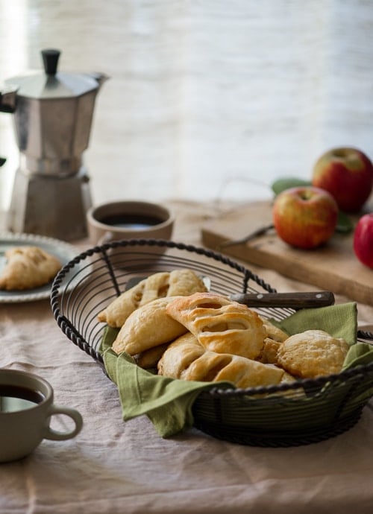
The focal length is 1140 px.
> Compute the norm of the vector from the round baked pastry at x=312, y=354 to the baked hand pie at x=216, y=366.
9.0 cm.
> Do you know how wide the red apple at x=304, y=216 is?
7.7 cm.
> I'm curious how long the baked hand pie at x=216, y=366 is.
11.2 cm.
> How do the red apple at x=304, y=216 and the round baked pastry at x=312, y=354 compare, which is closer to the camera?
The round baked pastry.
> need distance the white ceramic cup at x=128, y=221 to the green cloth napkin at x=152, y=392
46.9 cm.
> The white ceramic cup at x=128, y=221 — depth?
139.6 cm.
